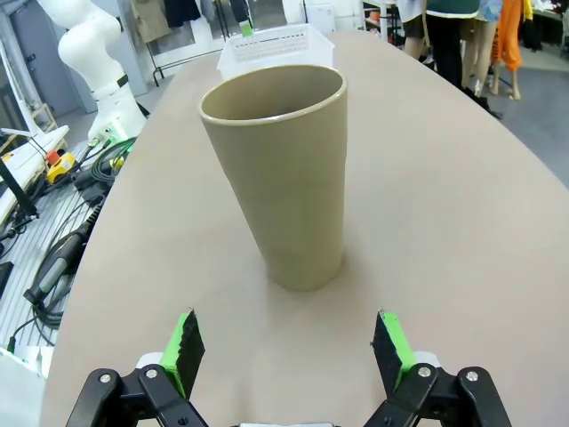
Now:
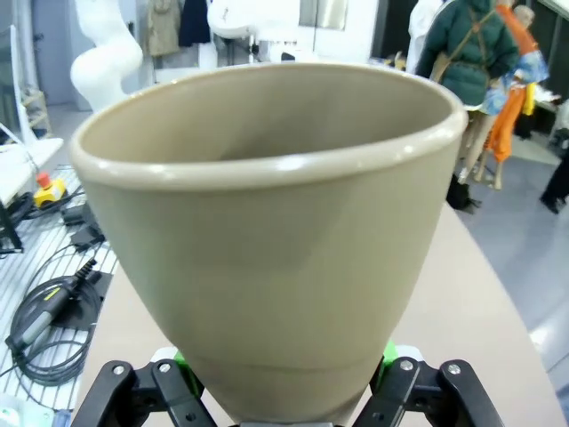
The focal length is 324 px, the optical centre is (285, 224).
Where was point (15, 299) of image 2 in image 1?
[37, 265]
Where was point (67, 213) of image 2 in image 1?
[77, 179]
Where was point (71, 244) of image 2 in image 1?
[84, 201]
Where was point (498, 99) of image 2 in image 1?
[493, 5]
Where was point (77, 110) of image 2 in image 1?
[86, 113]
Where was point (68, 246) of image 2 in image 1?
[81, 205]
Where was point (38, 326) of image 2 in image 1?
[54, 273]
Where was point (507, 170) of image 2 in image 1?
[523, 80]
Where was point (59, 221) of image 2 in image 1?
[72, 190]
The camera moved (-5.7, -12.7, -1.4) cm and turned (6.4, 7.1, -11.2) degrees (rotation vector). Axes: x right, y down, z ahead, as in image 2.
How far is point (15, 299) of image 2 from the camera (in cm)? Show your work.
In image 1: (37, 265)
Lens distortion: too large to triangulate
Depth ≈ 50.2 cm
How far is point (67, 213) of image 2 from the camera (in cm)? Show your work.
In image 1: (77, 179)
Lens distortion: too large to triangulate
Depth ≈ 67.7 cm
